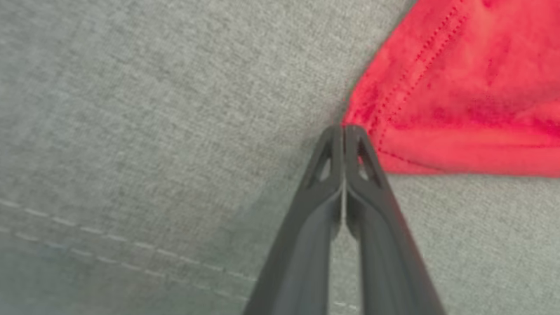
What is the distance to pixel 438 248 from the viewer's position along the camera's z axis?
0.128 metres

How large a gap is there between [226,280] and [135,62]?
0.065 m

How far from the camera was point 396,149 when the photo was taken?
0.380 ft

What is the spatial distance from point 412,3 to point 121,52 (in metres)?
0.102

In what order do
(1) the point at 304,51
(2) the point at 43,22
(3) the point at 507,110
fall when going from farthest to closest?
(3) the point at 507,110 > (1) the point at 304,51 > (2) the point at 43,22

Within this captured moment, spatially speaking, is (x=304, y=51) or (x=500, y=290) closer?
(x=304, y=51)

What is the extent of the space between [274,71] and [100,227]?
61mm

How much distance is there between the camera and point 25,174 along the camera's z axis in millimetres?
87

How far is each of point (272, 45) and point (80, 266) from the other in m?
0.077

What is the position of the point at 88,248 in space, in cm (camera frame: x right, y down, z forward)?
(-4.7, 2.2, 9.4)

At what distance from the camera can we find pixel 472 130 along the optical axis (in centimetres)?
12.8

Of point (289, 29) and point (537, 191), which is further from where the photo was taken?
point (537, 191)

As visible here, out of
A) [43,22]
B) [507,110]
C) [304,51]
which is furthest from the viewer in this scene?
[507,110]

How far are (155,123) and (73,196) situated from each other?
1.00 inches

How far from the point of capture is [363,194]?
7.9 centimetres

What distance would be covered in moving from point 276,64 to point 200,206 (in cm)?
4.6

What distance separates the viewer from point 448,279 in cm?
13.1

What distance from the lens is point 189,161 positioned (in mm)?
98

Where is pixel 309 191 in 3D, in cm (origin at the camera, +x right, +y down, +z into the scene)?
(0.7, 0.8, 8.2)

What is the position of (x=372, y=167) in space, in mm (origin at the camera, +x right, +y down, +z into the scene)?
(25, 3, 88)

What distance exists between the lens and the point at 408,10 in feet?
0.394

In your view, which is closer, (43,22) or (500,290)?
(43,22)

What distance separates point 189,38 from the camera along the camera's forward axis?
3.71 inches
